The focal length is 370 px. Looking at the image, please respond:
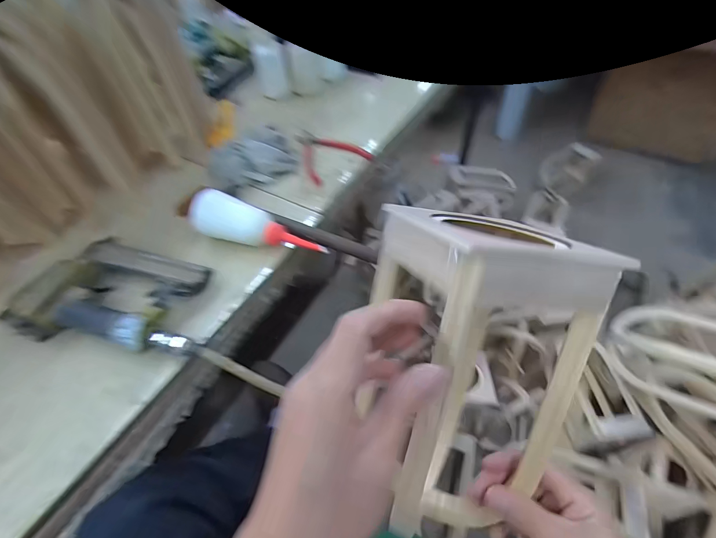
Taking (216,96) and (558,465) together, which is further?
(558,465)

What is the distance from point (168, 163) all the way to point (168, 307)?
29.7cm

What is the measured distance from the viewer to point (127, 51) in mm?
487

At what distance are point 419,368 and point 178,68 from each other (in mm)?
585

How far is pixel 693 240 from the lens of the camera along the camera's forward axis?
1.516 metres

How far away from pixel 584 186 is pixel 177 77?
169.2 cm

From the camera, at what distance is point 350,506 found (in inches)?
6.27

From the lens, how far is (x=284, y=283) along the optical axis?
1.781ft

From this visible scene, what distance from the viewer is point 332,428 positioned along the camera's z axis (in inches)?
6.49

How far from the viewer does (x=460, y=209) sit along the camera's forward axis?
3.817 ft

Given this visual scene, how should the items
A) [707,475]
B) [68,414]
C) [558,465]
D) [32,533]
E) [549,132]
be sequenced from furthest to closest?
[549,132] > [558,465] > [707,475] > [68,414] > [32,533]

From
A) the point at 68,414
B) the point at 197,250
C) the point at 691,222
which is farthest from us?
the point at 691,222

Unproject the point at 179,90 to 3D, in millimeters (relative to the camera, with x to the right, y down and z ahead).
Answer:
(-272, -272, 561)

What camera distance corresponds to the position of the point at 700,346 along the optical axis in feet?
2.377

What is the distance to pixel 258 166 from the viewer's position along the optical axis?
23.67 inches

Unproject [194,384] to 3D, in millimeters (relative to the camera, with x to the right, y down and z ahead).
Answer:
(-201, 142, 452)

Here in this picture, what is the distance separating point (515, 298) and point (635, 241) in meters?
1.814

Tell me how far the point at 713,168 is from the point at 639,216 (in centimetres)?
44.2

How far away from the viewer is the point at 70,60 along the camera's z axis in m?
0.443

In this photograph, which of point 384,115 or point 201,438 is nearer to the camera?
point 201,438

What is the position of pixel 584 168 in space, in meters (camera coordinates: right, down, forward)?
(1.000, -0.444, 1.629)

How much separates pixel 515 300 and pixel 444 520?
0.216 m

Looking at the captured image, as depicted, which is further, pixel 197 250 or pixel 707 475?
pixel 707 475
